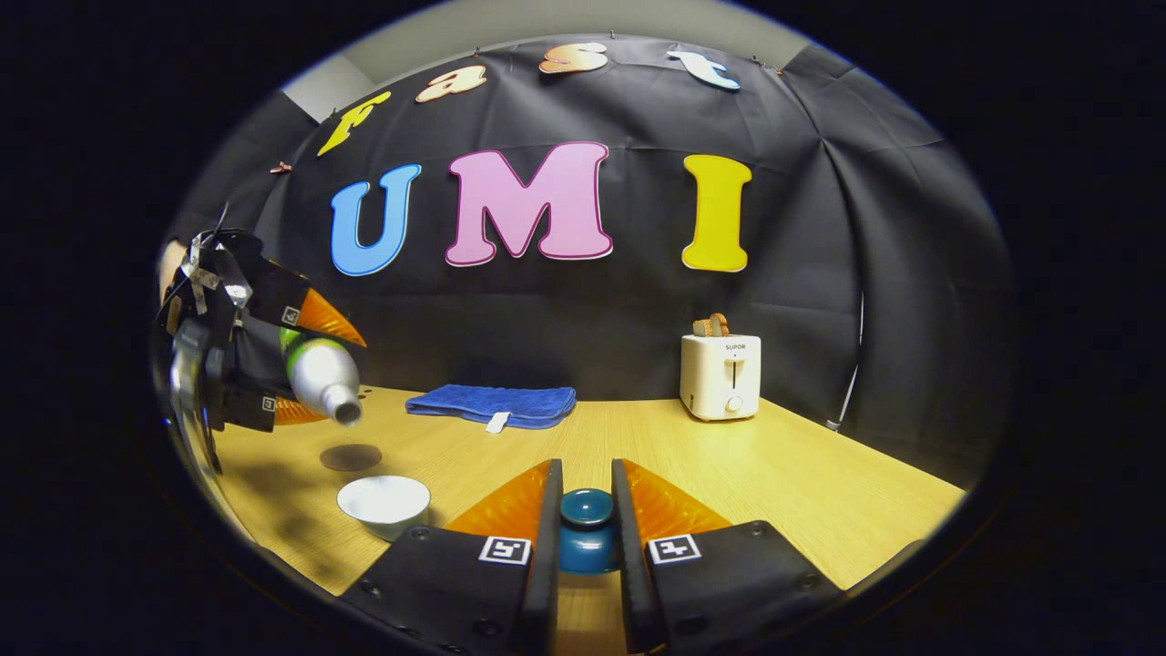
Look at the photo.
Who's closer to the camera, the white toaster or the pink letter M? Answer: the white toaster
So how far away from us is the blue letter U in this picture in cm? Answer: approx. 59 centimetres
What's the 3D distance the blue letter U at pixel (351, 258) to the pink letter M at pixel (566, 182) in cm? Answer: approx. 62 centimetres
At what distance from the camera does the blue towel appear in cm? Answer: approx. 56 centimetres
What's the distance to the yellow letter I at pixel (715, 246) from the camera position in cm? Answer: approx. 58 centimetres
